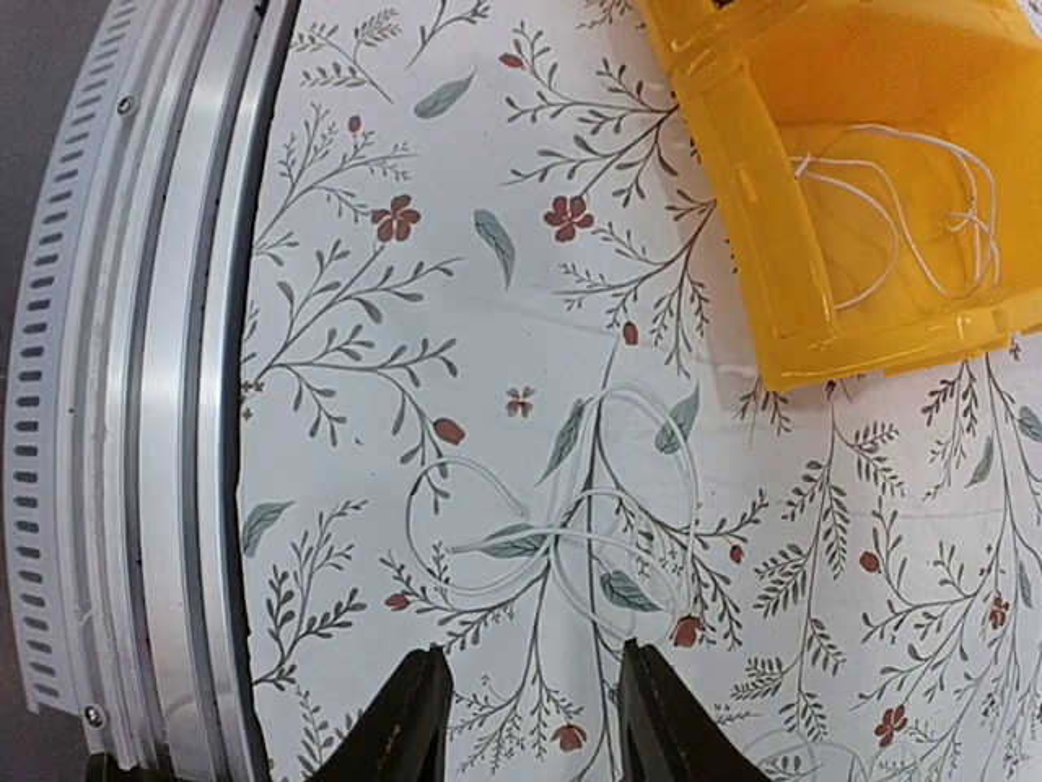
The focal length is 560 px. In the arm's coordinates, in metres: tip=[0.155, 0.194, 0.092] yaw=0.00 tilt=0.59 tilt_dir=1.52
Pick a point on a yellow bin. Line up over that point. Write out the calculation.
Yellow bin: at (775, 77)
Spot straight below the gripper: (521, 582)
Offset right in the image ≈ 0.095 m
Offset up in the image ≈ 0.171 m
Image right, in the arm's axes = (cos(yaw), sin(yaw)) = (cos(0.00), sin(0.00)) = (1.000, 0.000)
Image up, in the arm's axes = (-sin(yaw), cos(yaw)) = (0.000, 1.000)
Move = offset right · image right + offset up · image up = 0.095 · (1.000, 0.000) + 0.171 · (0.000, 1.000) = (0.095, 0.171) m
New position = tip + move = (0.155, 0.194) + (0.095, 0.171) = (0.250, 0.365) m
Distance to move = √(0.095² + 0.171²) = 0.196 m
Lined up before the move (within 0.02 m)? 0.196 ≥ 0.02, so no
